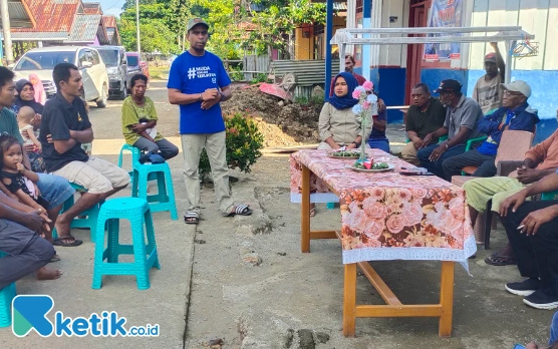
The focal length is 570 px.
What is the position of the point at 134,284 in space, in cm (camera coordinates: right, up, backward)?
(-104, -79, -410)

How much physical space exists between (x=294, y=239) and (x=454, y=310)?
1859mm

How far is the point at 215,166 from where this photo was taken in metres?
5.81

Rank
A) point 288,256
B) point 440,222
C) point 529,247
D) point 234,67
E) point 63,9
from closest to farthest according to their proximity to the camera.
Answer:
point 440,222, point 529,247, point 288,256, point 234,67, point 63,9

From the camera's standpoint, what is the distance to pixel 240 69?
25.3 metres

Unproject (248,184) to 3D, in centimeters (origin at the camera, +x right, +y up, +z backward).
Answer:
(-40, -12, -736)

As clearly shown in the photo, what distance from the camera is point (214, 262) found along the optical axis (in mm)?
4638

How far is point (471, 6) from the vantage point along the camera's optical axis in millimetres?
8201

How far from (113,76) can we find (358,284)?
17.8m

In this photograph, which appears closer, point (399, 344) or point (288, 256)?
point (399, 344)

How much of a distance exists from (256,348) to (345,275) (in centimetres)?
66

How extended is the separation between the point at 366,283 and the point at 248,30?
18.0 m

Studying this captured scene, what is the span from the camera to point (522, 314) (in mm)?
3643

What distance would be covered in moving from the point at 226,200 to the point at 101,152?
4.81m

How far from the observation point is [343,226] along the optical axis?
3.16m

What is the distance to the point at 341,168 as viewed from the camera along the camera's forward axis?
13.0 ft

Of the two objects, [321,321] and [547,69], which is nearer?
[321,321]

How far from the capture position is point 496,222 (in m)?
5.46

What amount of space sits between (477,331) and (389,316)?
0.56 metres

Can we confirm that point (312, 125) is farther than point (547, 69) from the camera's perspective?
Yes

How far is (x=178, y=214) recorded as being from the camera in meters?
5.99

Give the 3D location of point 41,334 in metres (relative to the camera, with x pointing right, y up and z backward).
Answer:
(-1.39, -0.94, -3.34)

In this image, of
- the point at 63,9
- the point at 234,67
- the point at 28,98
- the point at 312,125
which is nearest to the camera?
the point at 28,98
